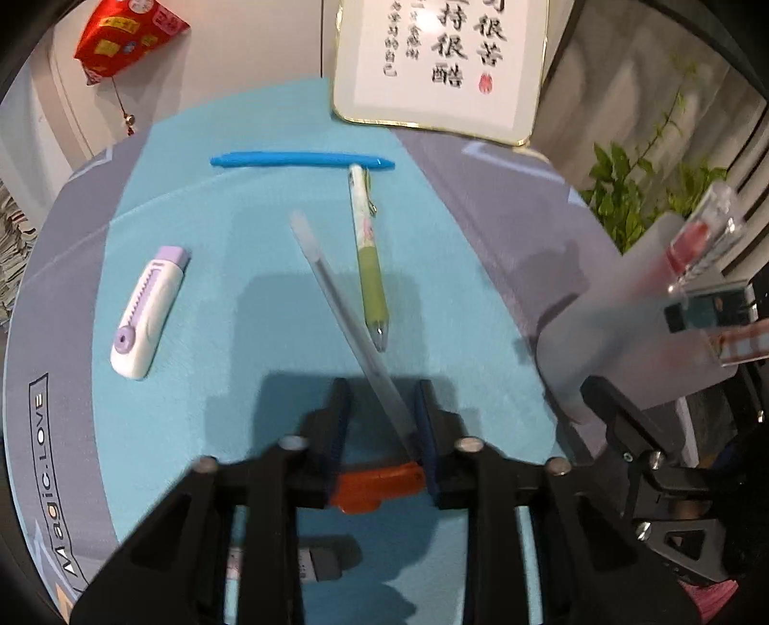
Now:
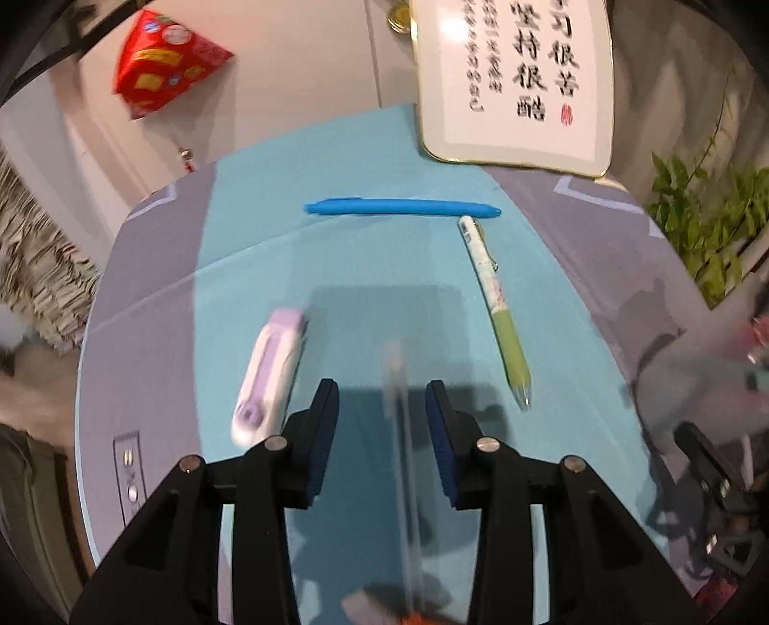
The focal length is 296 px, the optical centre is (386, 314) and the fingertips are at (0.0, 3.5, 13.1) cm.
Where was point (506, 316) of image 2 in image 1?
[372, 252]
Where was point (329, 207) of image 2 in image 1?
[231, 160]
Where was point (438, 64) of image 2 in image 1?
[358, 32]
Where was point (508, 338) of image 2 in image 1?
[370, 273]
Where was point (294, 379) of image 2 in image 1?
[171, 308]
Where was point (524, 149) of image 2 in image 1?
[435, 112]
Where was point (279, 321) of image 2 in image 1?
[163, 256]
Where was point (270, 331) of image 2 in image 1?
[153, 265]
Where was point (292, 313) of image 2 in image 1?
[175, 249]
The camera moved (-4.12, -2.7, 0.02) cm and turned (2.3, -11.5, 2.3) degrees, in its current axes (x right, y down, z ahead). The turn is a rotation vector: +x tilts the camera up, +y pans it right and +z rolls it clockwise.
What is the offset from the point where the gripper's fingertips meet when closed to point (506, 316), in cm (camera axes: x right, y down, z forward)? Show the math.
Same point in image 1: (372, 252)
Lens distortion: too large to triangulate
Depth by eye: about 15.3 cm
Right of the camera: about 6.6 cm
Down from the camera: about 0.1 cm
From the fingertips = (right, down, depth) - fingertips = (6.6, 0.1, 15.3) - (0.0, 3.5, 13.1) = (6.6, -3.4, 2.2) cm
Between the fingers? no
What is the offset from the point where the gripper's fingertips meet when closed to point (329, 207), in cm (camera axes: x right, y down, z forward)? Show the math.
Same point in image 1: (231, 160)
Lens distortion: too large to triangulate
Depth by eye: about 20.2 cm
Right of the camera: about -4.1 cm
Down from the camera: about -7.7 cm
From the fingertips = (right, down, depth) - fingertips = (-4.1, -7.7, 20.2) - (0.0, 3.5, 13.1) = (-4.1, -11.2, 7.1) cm
Between the fingers? no
